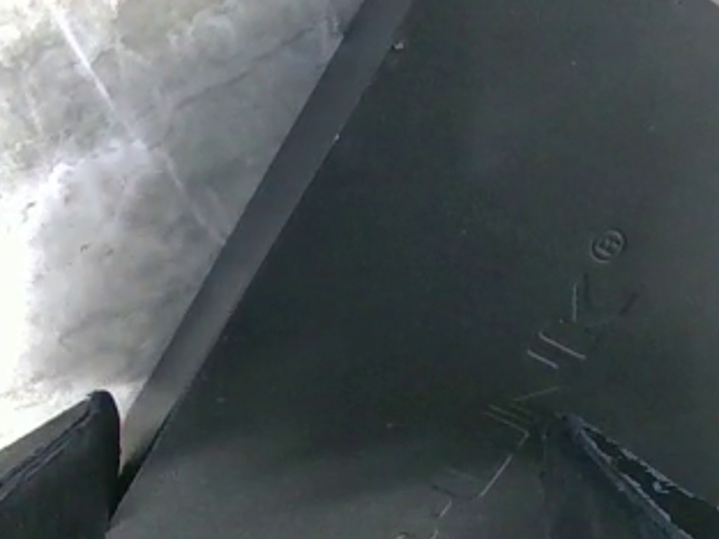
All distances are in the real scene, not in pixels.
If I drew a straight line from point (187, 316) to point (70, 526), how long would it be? 4.2 centimeters
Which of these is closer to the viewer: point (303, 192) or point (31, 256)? point (303, 192)
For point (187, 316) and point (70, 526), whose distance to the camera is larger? point (187, 316)
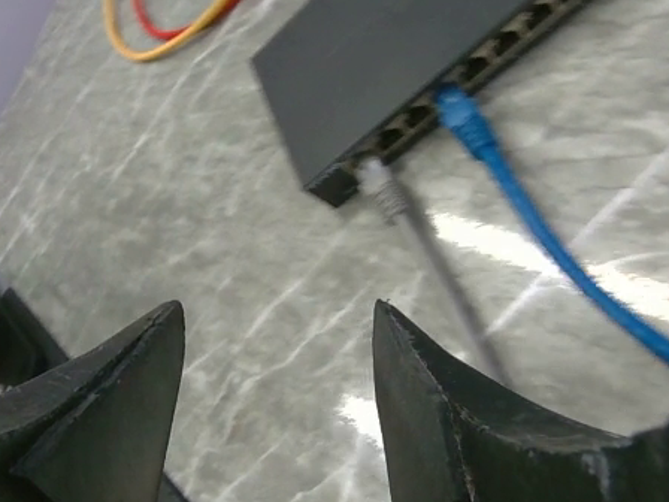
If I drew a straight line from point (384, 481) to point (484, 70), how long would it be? 16.4 centimeters
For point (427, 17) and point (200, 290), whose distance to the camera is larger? point (200, 290)
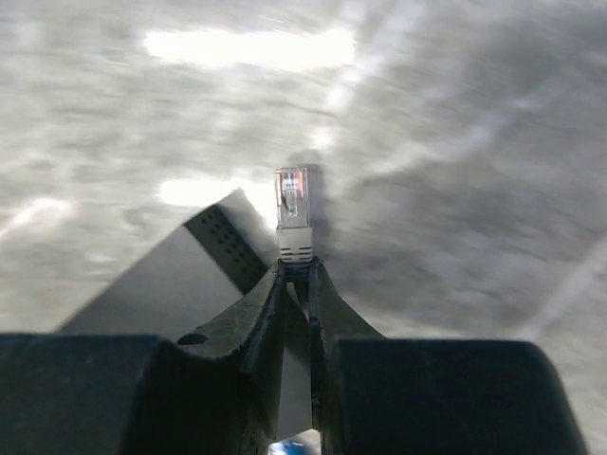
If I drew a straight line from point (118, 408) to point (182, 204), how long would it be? 13.9 centimeters
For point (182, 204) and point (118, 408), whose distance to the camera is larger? point (182, 204)
